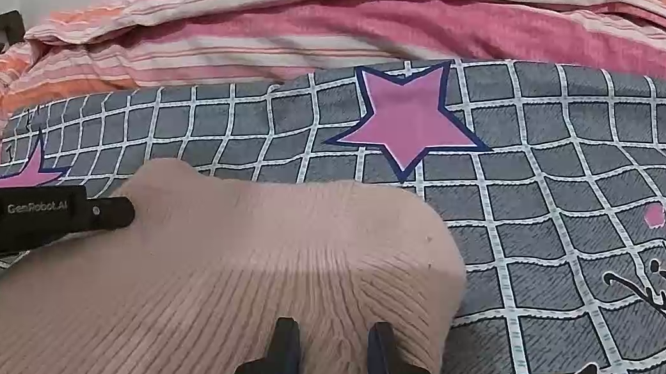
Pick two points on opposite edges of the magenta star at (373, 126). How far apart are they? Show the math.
Actual size: about 9.6 cm
Edge pixels: (330, 142), (444, 101)
Apparent size = sqrt((444 - 330)^2 + (142 - 101)^2) = 121 px
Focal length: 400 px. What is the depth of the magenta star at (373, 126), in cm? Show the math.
Distance = focal length * actual size / apparent size = 400 * 9.6 / 121 = 31.7 cm
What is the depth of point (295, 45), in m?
0.335
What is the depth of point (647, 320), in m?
0.135
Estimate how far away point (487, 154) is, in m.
0.271
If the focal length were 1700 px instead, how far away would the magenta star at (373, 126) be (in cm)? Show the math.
Distance = focal length * actual size / apparent size = 1700 * 9.6 / 121 = 134.9 cm
